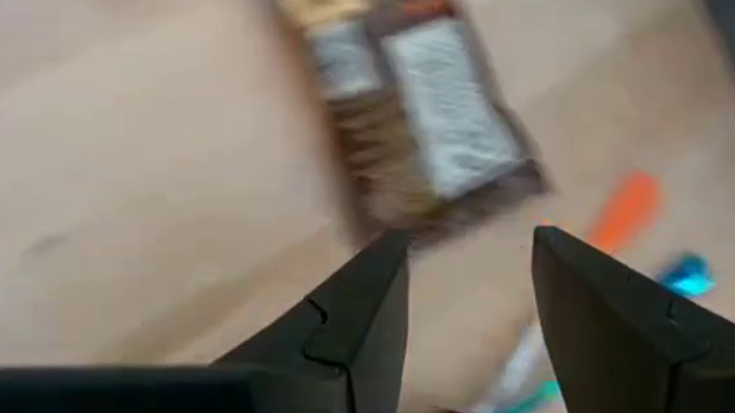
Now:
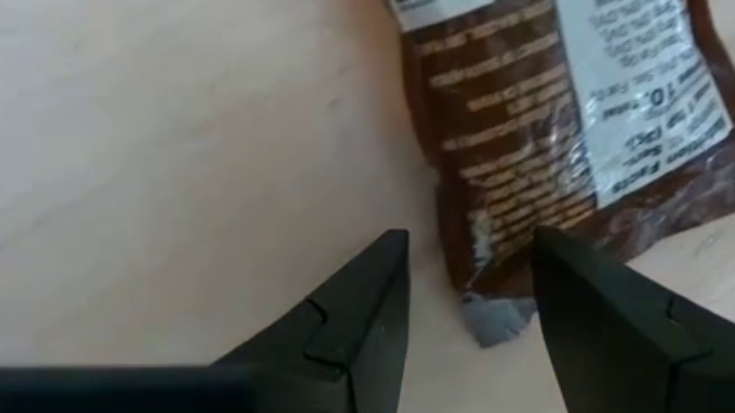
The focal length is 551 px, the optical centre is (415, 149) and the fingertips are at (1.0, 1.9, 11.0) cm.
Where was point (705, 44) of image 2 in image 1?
[501, 109]
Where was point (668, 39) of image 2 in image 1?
[476, 106]
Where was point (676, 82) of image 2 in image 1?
[484, 129]
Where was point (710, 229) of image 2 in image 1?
[508, 214]
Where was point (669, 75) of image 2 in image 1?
[479, 125]
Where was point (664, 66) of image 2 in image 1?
[475, 121]
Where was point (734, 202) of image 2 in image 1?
[518, 193]
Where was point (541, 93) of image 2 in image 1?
[401, 133]
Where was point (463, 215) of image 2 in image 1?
[363, 195]
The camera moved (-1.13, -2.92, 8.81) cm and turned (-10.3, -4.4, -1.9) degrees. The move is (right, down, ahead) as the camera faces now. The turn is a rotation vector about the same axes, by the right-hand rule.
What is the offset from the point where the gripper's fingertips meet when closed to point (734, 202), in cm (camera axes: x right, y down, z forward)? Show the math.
In image 1: (518, 193)
Lens distortion: small
Corrected for the turn = (518, 193) rotated by (10.3, 4.4, 1.9) degrees = (563, 98)
Parallax in x = 563 - 734 = -171 px
Pixels from centre = 563 - 415 = 148 px
Depth = (focal length · move right - pixels from centre · move ahead) / parallax = (551 · (-1.13) - 148 · 8.81) / (-171) = (-622.63 - 1303.88) / (-171) = -1926.51 / (-171) = 11.3 cm
Right of the camera = (x - centre x) · depth / focal length = (734 - 415) · 11.3 / 551 = 6.5 cm
Down from the camera = (y - centre y) · depth / focal length = (202 - 149) · 11.3 / 551 = 1.1 cm
From the fingertips = (right, down, depth) - fingertips = (6.5, 1.1, 11.3) - (1.0, 1.9, 11.0) = (5.5, -0.8, 0.3) cm
Between the fingers? no
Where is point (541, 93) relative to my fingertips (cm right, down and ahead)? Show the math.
In image 1: (401, 133)
Lens distortion: small
Corrected for the turn = (401, 133) rotated by (10.3, 4.4, 1.9) degrees = (446, 32)
Parallax in x = 446 - 541 = -95 px
Pixels from centre = 446 - 415 = 31 px
Depth = (focal length · move right - pixels from centre · move ahead) / parallax = (551 · (-1.13) - 31 · 8.81) / (-95) = (-622.63 - 273.11) / (-95) = -895.74 / (-95) = 9.4 cm
Right of the camera = (x - centre x) · depth / focal length = (541 - 415) · 9.4 / 551 = 2.1 cm
Down from the camera = (y - centre y) · depth / focal length = (93 - 149) · 9.4 / 551 = -1.0 cm
From the fingertips = (right, down, depth) - fingertips = (2.1, -1.0, 9.4) - (1.0, 1.9, 11.0) = (1.1, -2.9, -1.6) cm
Between the fingers? no
